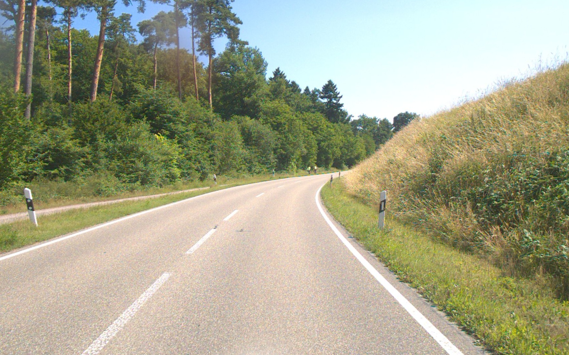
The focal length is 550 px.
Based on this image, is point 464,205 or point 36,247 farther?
point 464,205

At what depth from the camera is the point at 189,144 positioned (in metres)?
57.1

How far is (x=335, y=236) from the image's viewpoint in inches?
488

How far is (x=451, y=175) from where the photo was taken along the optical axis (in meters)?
15.2

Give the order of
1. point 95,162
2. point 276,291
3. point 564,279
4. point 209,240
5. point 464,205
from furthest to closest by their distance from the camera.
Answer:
point 95,162 > point 464,205 > point 209,240 > point 564,279 > point 276,291

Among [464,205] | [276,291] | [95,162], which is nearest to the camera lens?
[276,291]

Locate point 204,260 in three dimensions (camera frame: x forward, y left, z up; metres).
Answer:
(9.23, 1.34, -1.31)

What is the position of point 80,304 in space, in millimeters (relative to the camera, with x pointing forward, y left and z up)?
(6110, 2258, -1336)

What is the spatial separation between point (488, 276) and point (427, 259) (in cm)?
106

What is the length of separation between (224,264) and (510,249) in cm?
465

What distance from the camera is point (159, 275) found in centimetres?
785

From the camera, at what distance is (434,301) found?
21.3 ft

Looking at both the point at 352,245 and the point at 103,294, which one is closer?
the point at 103,294

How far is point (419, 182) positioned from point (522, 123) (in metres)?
4.75

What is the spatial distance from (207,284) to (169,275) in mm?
774

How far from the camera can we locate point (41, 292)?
6.71m

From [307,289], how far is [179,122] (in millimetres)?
52208

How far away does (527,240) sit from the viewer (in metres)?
7.77

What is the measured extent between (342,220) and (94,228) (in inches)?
262

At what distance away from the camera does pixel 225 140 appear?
232 feet

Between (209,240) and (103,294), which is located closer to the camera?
(103,294)

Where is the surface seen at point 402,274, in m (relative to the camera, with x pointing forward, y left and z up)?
(7.90, -1.67, -1.32)

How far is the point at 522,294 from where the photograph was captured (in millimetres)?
6386
